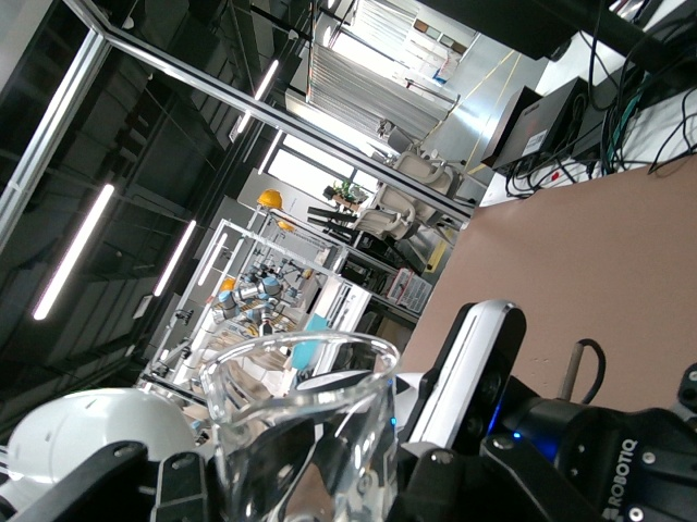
- What's the distance to the surface at (506, 215) from the camera position, in centimetres? Leave out the unit.
= 101.9
- Can you tell how far the surface at (405, 393) is from the camera, in centimetres? Leave out the unit.
= 36.3
- Estimate the distance that separates the surface at (570, 208) and the surface at (405, 393). Report lengths in centimetres. Leave out the unit.
= 58.3
- What's the front-to-back distance from the surface at (578, 116) to the surface at (81, 57), relative to the camera, in centimetres? Leave out the unit.
= 26.0
